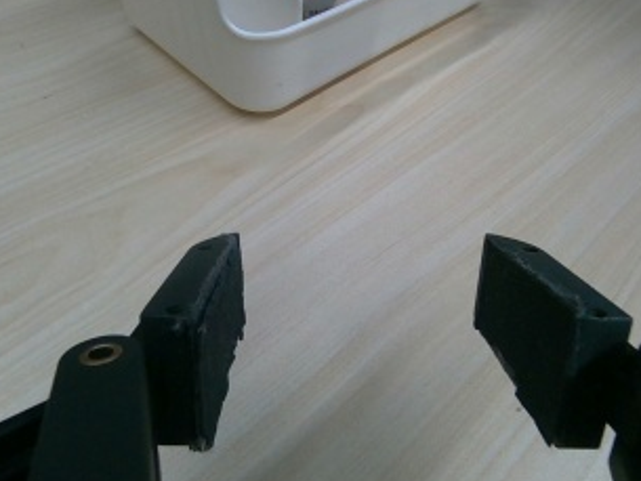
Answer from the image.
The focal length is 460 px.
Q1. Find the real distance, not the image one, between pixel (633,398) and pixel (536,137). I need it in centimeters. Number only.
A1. 20

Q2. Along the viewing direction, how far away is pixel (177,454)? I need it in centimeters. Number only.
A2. 14

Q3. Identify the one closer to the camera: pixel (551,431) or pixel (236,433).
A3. pixel (551,431)

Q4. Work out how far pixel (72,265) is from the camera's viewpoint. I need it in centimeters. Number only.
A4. 18

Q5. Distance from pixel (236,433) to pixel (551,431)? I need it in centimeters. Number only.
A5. 10

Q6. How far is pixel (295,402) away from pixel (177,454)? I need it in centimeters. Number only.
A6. 4

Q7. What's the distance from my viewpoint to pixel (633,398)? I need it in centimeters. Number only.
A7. 7

